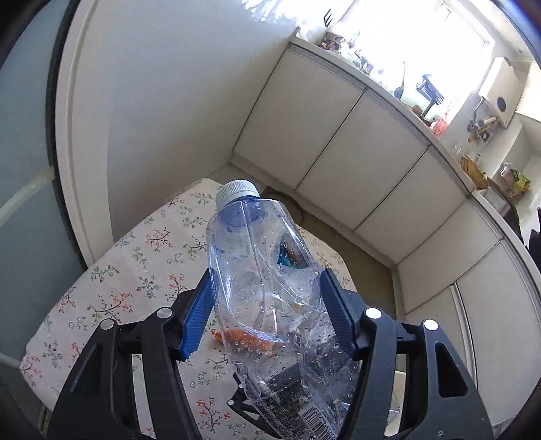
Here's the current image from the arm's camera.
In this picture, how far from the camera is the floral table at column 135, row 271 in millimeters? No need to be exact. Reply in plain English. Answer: The camera is separated from the floral table at column 135, row 271 by 283 mm.
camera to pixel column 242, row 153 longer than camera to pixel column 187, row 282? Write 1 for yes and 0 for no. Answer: 1
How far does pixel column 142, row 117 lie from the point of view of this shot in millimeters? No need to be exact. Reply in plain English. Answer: In this image, the depth of pixel column 142, row 117 is roughly 342 mm.
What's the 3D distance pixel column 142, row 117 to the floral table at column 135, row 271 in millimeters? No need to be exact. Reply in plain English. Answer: Taking depth into account, pixel column 142, row 117 and the floral table at column 135, row 271 are 312 mm apart.
